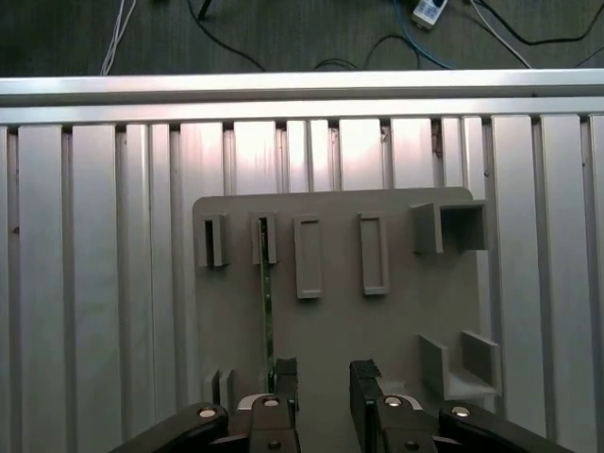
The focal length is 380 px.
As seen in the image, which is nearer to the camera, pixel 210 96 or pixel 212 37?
pixel 210 96

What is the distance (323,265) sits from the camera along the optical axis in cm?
27.2

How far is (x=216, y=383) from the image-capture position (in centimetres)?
25.5

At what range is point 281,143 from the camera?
28.9cm

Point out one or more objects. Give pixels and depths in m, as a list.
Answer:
- grey fixture plate (395, 321): 0.273 m
- slatted aluminium table (95, 284): 0.273 m

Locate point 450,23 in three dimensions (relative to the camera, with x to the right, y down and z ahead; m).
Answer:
(0.475, -0.661, 1.171)

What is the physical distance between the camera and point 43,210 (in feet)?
0.900

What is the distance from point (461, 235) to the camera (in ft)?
0.886

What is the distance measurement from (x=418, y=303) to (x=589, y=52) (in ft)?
4.624

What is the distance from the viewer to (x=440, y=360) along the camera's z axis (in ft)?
0.783

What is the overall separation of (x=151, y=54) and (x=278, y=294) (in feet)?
3.709

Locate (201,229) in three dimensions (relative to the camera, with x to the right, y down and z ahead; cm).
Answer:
(-6.7, -0.1, 25.2)

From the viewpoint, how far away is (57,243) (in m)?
0.273

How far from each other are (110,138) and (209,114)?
75mm

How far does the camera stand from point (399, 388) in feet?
0.890

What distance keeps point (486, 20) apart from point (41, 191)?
1366mm

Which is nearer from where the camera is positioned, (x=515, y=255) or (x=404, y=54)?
(x=515, y=255)
